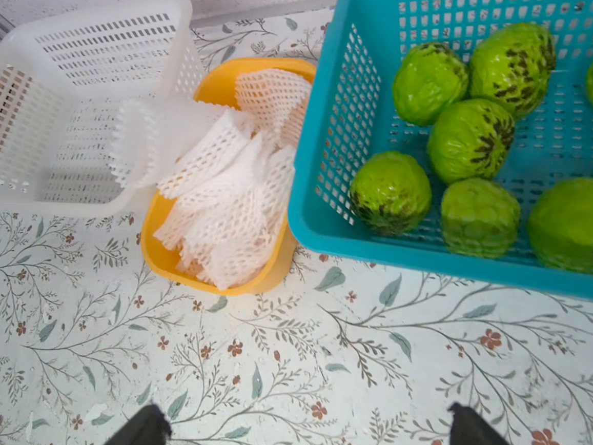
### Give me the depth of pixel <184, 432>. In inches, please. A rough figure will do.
Roughly 14in

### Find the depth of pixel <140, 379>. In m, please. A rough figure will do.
Roughly 0.39m

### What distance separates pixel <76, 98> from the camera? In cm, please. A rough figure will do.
Roughly 60cm

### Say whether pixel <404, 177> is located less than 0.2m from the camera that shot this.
No

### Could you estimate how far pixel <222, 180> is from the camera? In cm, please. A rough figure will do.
Roughly 32cm

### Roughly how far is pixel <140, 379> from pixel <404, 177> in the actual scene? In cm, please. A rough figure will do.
Roughly 35cm

